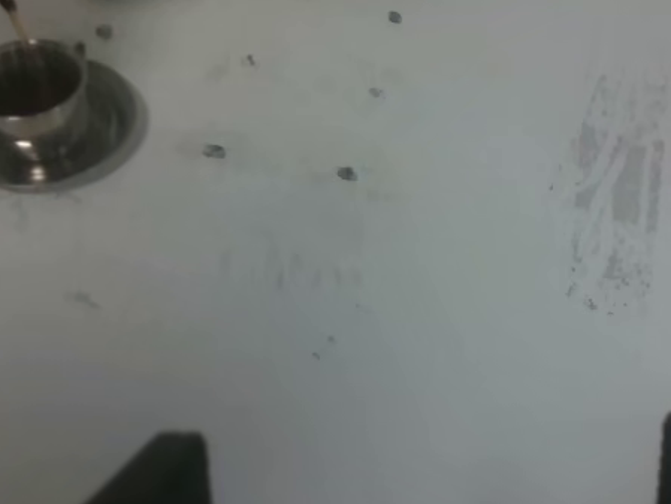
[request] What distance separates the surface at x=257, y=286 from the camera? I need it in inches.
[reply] 14.8
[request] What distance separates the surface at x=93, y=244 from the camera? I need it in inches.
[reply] 15.5
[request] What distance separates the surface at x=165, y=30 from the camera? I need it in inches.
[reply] 18.8
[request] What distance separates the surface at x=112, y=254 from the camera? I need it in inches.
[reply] 15.3
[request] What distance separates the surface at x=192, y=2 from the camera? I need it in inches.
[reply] 19.3
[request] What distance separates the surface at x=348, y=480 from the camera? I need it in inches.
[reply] 12.8
